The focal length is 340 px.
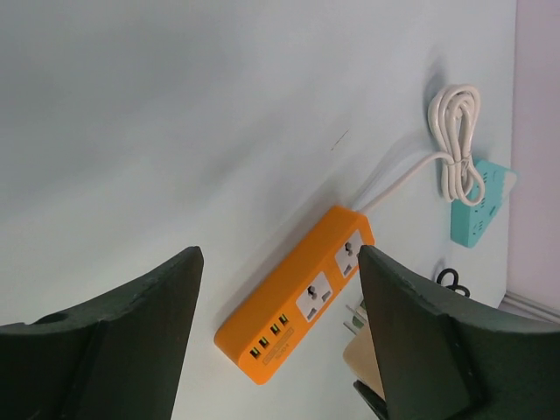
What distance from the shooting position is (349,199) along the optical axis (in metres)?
0.320

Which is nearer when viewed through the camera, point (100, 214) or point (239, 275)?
point (100, 214)

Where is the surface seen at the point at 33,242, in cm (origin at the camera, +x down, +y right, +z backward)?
(1.4, -11.8, -15.9)

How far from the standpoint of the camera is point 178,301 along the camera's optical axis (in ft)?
0.382

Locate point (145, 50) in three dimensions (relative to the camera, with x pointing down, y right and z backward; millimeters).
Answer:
(-81, -68, -168)

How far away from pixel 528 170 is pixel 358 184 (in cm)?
49.3

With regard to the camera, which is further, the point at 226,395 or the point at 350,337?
the point at 350,337

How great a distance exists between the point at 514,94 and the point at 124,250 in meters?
0.616

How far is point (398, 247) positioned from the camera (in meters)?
0.416

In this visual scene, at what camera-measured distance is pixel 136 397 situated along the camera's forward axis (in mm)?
84

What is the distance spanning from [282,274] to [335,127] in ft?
0.414

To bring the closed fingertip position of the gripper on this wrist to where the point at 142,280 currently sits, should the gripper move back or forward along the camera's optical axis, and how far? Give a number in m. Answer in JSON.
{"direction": "back", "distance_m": 0.047}

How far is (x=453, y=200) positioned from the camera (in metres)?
0.483

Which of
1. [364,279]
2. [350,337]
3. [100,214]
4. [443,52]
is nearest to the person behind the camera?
[364,279]

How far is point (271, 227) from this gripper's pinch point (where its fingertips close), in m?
0.113

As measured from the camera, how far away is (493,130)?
524 mm

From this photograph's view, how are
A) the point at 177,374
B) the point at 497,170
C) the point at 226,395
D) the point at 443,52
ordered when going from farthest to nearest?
the point at 497,170 > the point at 443,52 > the point at 226,395 > the point at 177,374

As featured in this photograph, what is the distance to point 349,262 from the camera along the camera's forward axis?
0.289 meters

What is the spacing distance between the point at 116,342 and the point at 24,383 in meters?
0.022

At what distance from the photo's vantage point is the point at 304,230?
0.946 feet

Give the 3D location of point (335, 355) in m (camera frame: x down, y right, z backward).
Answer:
(0.162, 0.060, -0.387)

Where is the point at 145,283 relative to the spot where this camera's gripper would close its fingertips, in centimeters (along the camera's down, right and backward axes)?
(0.3, -3.8, 5.1)

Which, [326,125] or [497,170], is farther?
[497,170]

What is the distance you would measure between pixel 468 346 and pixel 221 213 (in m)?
0.183

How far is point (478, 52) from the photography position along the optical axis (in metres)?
0.414

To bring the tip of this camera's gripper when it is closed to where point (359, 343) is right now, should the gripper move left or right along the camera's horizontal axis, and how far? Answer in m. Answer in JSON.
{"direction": "right", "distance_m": 0.054}

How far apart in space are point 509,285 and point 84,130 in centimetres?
108.3
